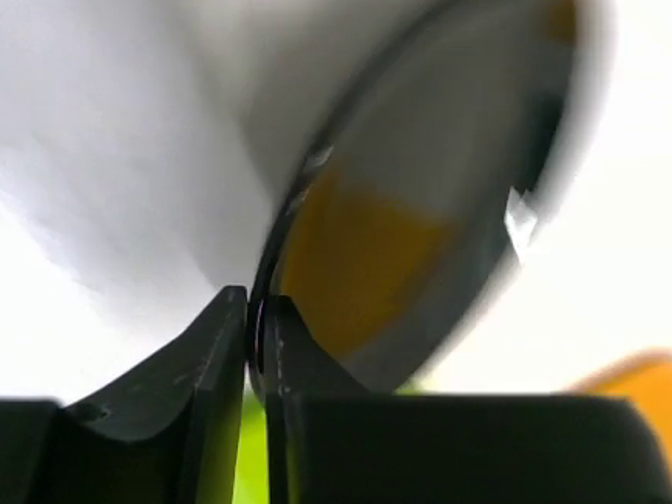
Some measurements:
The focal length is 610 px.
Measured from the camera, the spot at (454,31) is 16.8cm away.
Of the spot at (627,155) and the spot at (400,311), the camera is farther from the spot at (627,155).
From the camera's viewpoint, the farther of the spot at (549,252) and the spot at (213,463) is the spot at (549,252).
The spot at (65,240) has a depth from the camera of 16.7cm.
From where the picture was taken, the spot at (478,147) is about 20.0cm away.
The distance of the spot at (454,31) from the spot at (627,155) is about 12.3cm.
